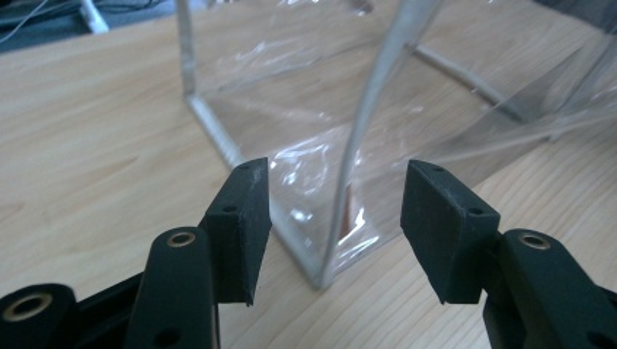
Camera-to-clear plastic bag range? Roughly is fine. ~11 inches
